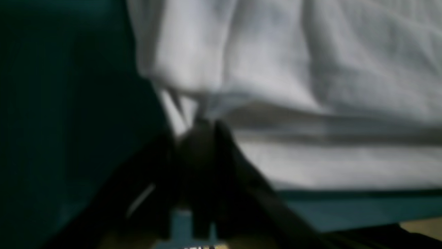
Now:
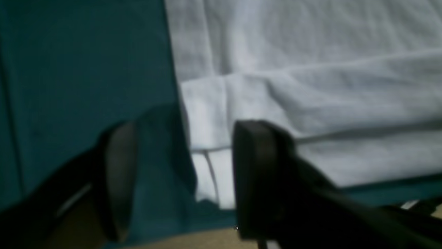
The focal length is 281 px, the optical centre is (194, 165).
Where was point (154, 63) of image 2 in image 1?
out of view
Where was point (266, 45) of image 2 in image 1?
out of view
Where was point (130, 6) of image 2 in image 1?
out of view
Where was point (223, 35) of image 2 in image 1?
out of view
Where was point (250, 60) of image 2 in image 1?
out of view
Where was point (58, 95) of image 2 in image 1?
out of view
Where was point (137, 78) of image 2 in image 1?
out of view
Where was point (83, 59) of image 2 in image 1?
out of view
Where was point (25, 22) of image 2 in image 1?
out of view
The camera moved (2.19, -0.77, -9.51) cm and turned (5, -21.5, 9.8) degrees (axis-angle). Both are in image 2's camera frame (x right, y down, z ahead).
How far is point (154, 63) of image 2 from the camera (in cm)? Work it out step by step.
In image 1: out of view, so can't triangulate
Estimated depth ≈ 20.9 cm
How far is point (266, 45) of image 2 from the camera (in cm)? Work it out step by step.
In image 1: out of view, so can't triangulate
Estimated depth ≈ 20.3 cm
